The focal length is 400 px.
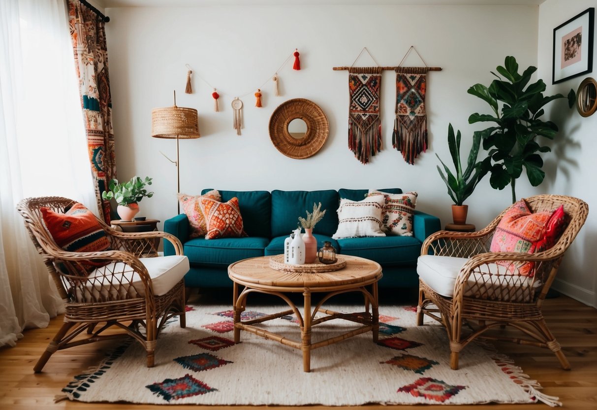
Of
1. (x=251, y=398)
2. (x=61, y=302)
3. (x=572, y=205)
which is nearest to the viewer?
(x=251, y=398)

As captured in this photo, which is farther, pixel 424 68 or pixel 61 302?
pixel 424 68

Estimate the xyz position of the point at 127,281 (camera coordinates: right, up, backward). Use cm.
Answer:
(-88, -39, -204)

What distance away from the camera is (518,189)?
3.96 metres

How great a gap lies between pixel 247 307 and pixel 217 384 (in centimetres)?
117

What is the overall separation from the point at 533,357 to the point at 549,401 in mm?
490

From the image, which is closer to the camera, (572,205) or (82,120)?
(572,205)

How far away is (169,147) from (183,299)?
1888 millimetres

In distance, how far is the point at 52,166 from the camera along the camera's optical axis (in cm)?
295

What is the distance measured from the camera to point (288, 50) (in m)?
3.88

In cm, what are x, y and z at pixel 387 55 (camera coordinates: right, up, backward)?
(87, 146, -389)

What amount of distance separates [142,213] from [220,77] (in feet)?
5.14

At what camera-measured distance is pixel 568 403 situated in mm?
1703

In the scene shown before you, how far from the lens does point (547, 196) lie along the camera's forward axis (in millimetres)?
2398

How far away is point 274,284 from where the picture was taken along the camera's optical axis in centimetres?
193

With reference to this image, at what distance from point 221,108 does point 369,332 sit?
2.56 m

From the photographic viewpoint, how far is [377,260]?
2.98m

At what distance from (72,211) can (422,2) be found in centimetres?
351

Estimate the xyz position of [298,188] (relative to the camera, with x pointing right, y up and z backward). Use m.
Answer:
(0.00, 0.16, -3.96)

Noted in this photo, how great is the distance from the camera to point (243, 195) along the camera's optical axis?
11.9 feet

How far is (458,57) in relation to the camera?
3908mm

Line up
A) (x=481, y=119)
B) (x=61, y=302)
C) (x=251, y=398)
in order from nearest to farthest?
(x=251, y=398)
(x=61, y=302)
(x=481, y=119)
